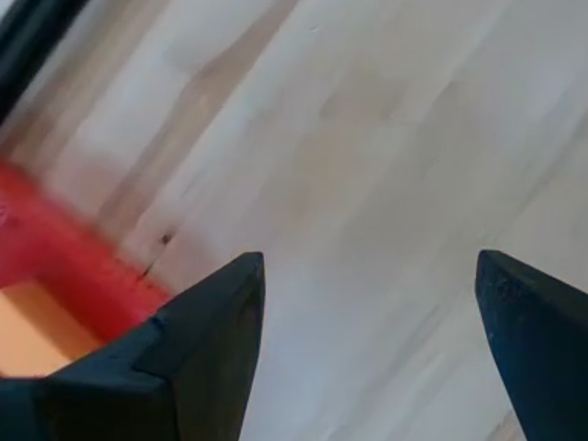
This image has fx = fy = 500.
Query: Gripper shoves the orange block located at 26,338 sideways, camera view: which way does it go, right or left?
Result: left
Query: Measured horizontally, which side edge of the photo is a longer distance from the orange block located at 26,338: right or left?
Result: right
